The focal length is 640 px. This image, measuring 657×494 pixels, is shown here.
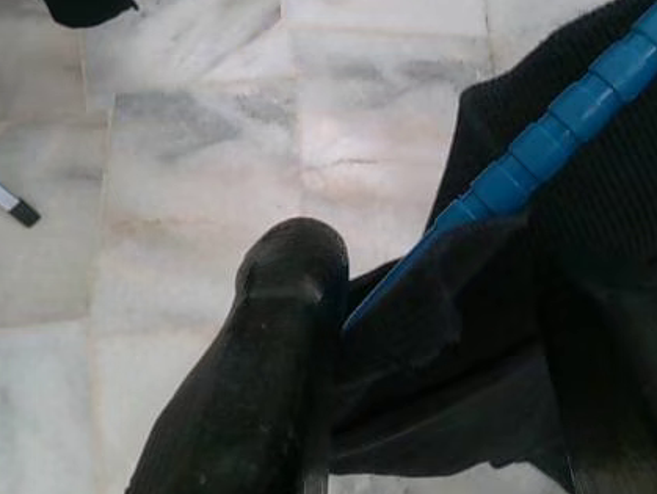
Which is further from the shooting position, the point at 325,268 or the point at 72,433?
the point at 72,433

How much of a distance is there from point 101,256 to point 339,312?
82.8 cm

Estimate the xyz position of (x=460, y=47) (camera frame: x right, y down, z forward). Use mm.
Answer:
(193, -290, 906)

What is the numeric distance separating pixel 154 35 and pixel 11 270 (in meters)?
0.39

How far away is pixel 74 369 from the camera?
0.80m

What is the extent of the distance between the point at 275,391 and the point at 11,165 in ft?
3.19

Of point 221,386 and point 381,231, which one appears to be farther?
point 381,231

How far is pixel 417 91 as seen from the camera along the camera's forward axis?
34.92 inches

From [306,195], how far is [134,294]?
0.25 m

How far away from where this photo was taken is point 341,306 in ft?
0.27

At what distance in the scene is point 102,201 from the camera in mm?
885

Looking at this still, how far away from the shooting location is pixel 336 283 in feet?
0.27

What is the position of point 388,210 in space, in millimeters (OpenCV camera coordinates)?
(80, -47, 829)

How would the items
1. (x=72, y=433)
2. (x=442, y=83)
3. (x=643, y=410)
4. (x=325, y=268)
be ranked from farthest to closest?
(x=442, y=83), (x=72, y=433), (x=325, y=268), (x=643, y=410)

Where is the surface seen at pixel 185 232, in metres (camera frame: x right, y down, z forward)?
(-0.183, -0.018, 0.853)

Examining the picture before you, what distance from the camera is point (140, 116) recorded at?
927 millimetres

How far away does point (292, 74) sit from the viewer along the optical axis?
0.92 m

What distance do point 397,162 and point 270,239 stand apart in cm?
77.8

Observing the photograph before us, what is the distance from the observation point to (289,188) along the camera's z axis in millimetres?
858

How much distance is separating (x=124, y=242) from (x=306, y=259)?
2.678ft

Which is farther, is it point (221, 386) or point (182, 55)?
point (182, 55)

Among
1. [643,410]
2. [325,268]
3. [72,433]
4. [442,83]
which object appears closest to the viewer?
[643,410]

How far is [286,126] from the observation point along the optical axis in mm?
893
